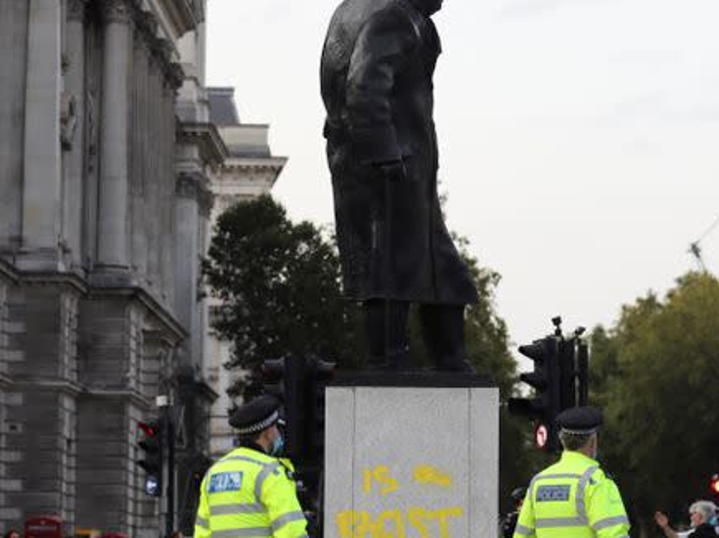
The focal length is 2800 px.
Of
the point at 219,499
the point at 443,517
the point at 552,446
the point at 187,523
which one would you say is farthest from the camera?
the point at 187,523

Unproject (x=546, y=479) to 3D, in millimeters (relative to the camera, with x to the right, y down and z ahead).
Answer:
(1110, 1252, 16614)

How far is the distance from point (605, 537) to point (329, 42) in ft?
20.7

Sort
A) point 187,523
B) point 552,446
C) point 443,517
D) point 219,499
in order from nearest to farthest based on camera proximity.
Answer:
point 219,499
point 443,517
point 552,446
point 187,523

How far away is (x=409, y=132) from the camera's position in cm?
2122

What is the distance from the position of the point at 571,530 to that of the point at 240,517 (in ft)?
7.42

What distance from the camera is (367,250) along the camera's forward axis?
21058 mm

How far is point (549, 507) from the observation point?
54.3 ft

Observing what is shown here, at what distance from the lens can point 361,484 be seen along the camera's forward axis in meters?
20.7

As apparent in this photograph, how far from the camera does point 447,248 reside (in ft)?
70.1

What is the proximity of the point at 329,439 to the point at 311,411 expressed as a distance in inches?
88.0

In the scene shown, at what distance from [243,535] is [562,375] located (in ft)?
41.3

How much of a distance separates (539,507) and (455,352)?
15.1 feet

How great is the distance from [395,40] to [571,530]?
5.59m

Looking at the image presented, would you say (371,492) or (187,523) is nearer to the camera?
(371,492)

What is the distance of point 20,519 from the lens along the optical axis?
7905 centimetres

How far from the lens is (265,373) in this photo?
75.8 feet

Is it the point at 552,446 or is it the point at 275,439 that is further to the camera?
the point at 552,446

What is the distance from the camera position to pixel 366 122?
20.7 m

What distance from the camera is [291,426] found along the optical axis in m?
22.8

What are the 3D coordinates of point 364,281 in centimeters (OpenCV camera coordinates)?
(4, 9, 2104)

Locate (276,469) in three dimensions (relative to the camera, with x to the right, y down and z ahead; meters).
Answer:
(-0.45, 1.09, 15.22)

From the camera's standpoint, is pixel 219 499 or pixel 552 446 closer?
pixel 219 499
